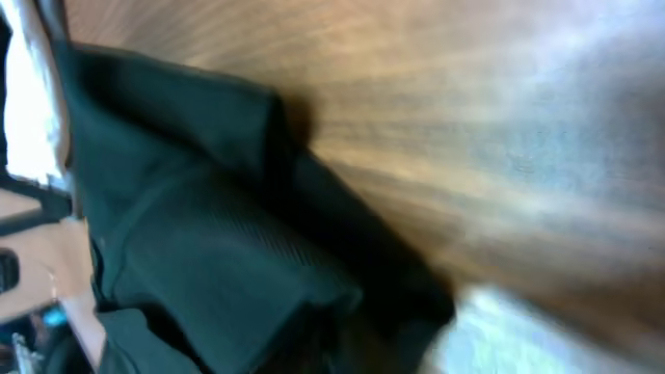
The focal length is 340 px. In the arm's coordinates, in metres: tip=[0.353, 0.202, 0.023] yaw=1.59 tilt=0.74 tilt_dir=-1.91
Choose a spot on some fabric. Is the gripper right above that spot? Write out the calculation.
Fabric: pixel (243, 252)
Spot straight below the gripper: (385, 274)
Offset right in the image ≈ -0.031 m
Offset up in the image ≈ 0.011 m
Image right, in the arm's axes = (cos(yaw), sin(yaw)) = (cos(1.59), sin(1.59)) = (-0.019, 1.000)
Image up, in the arm's axes = (-sin(yaw), cos(yaw)) = (-1.000, -0.019)
Move = offset right * image right + offset up * image up = -0.031 * (-0.019, 1.000) + 0.011 * (-1.000, -0.019) = (-0.010, -0.031) m
Target = tip + move = (0.353, 0.202) + (-0.010, -0.031) = (0.343, 0.171) m
Length of the move = sqrt((-0.010)^2 + (-0.031)^2) = 0.033 m
Lined up (within 0.02 m)? 0.033 >= 0.02, so no
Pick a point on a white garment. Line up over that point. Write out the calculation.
White garment: pixel (35, 109)
Spot straight below the gripper: (385, 274)
Offset right in the image ≈ -0.409 m
Offset up in the image ≈ 0.064 m
Image right, in the arm's axes = (cos(yaw), sin(yaw)) = (cos(1.59), sin(1.59)) = (-0.019, 1.000)
Image up, in the arm's axes = (-sin(yaw), cos(yaw)) = (-1.000, -0.019)
Move = offset right * image right + offset up * image up = -0.409 * (-0.019, 1.000) + 0.064 * (-1.000, -0.019) = (-0.056, -0.410) m
Target = tip + move = (0.353, 0.202) + (-0.056, -0.410) = (0.297, -0.208) m
Length of the move = sqrt((-0.056)^2 + (-0.410)^2) = 0.414 m
Already lined up (within 0.02 m)? 0.414 >= 0.02, so no
